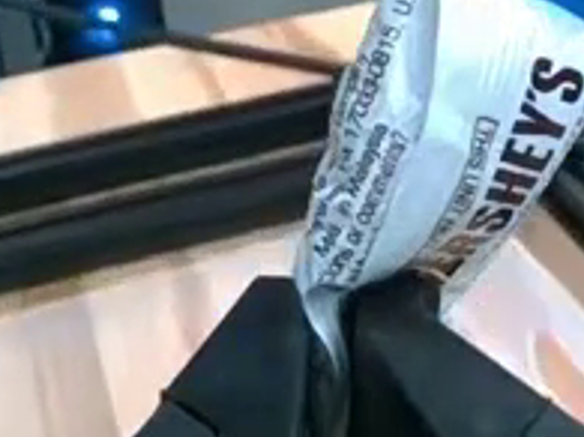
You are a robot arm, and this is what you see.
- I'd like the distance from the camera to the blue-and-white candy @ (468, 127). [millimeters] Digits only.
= 96
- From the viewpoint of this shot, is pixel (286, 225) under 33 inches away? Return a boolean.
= true
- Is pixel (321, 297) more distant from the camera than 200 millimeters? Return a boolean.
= false
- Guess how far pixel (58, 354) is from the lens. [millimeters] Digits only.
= 349
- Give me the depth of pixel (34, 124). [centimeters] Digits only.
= 48.3
